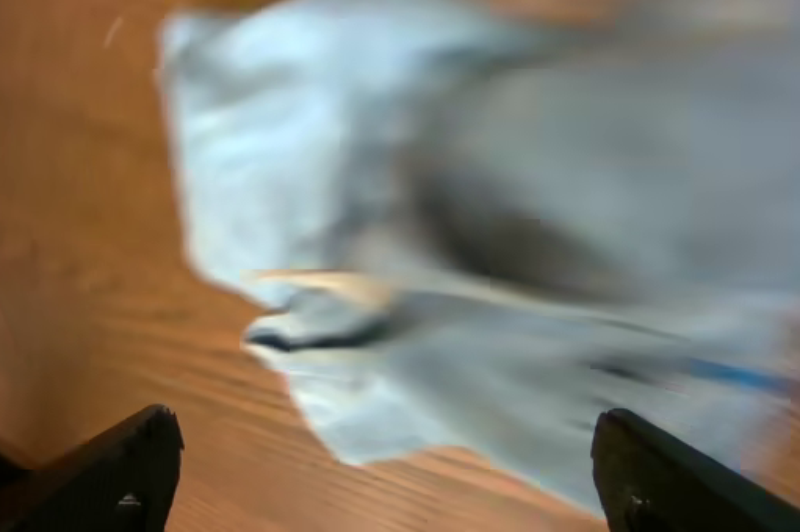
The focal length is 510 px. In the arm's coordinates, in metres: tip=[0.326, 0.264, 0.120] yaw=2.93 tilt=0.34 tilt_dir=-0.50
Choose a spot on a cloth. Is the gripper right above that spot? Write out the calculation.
Cloth: at (551, 210)
Spot straight below the gripper: (486, 239)
Offset right in the picture ~ 0.024 m
Offset up in the picture ~ 0.014 m
Picture right, in the arm's axes = (cos(yaw), sin(yaw)) = (cos(2.93), sin(2.93)) = (-0.978, 0.210)
Picture up, in the arm's axes = (-sin(yaw), cos(yaw)) = (-0.210, -0.978)
Move = offset right * picture right + offset up * picture up = 0.024 * (-0.978, 0.210) + 0.014 * (-0.210, -0.978) = (-0.026, -0.009) m
New position = tip + move = (0.326, 0.264) + (-0.026, -0.009) = (0.300, 0.255) m
Distance to move = sqrt((-0.026)**2 + (-0.009)**2) = 0.028 m
Lined up (within 0.02 m)? 0.028 >= 0.02, so no
